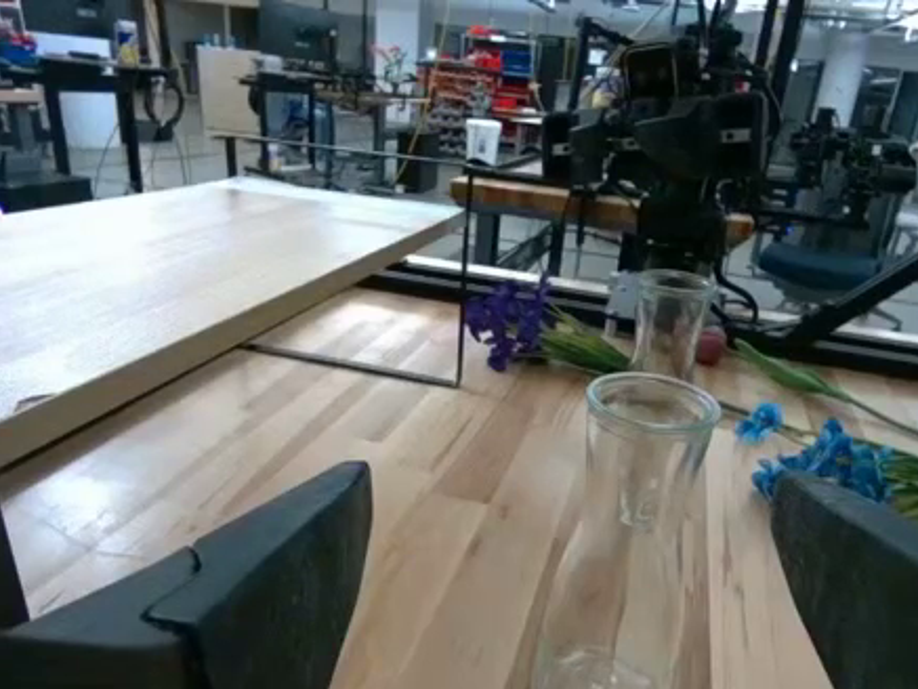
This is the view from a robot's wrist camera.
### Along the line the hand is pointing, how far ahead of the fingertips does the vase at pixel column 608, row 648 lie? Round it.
0.15 metres from the fingertips.

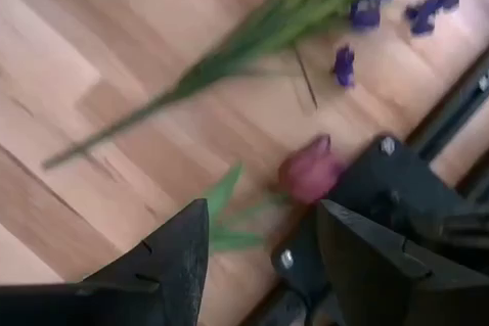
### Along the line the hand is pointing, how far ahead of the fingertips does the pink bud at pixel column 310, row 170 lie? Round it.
0.11 metres from the fingertips.

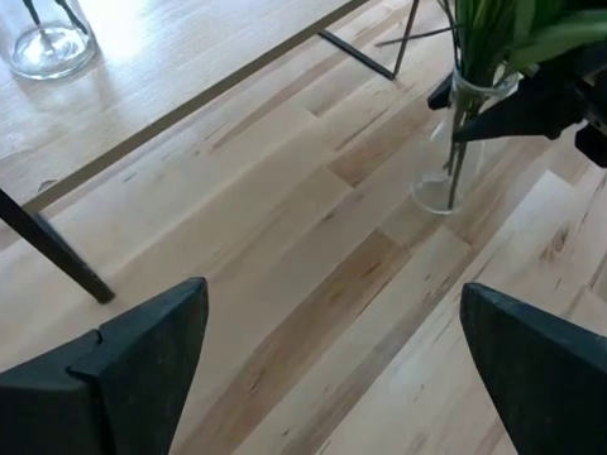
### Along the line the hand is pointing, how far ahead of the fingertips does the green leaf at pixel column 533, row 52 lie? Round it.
0.18 metres from the fingertips.

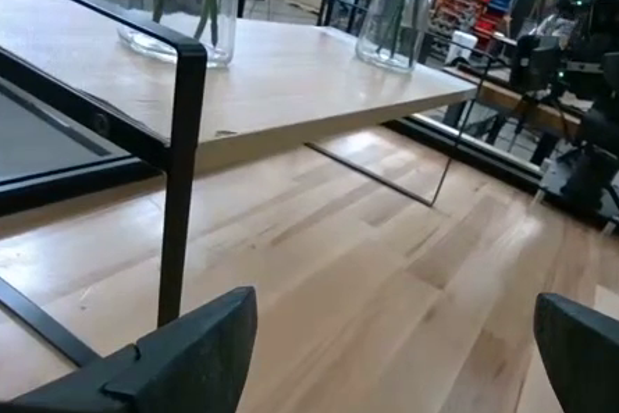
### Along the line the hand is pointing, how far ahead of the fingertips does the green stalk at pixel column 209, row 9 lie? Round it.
0.17 metres from the fingertips.

